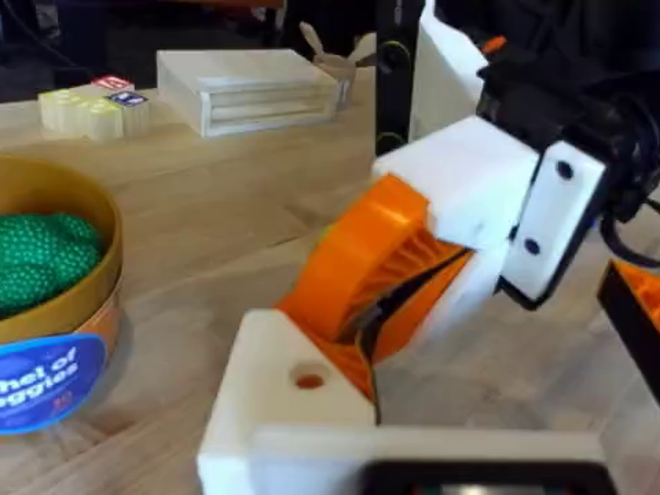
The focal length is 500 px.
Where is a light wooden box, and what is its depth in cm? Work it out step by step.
Pixel: (237, 90)
Edges: (160, 94), (339, 91)
Size in pixels = √((339 − 160)² + (94 − 91)²) = 179 px
Physical size ≈ 21.3 cm
Distance from the camera = focal length × physical size / size in pixels = 500 × 21.3 / 179 = 59.5 cm
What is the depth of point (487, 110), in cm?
21.1
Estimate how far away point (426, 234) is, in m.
0.168
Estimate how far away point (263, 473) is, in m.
0.095
